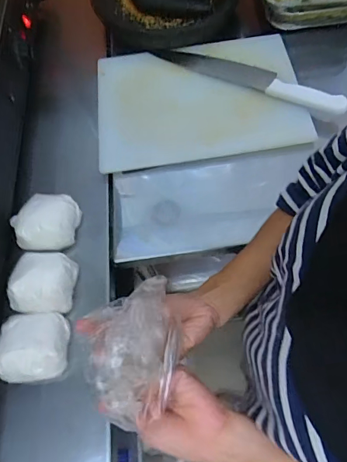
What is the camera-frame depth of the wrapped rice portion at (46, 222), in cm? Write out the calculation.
Opposite edges: (9, 222), (80, 222)
Actual span across the line of sight: about 10.2 cm
Apparent span = 80 - 9 = 71 px
Focal length: about 400 px
Depth = focal length * actual span / apparent span = 400 * 10.2 / 71 = 57.5 cm
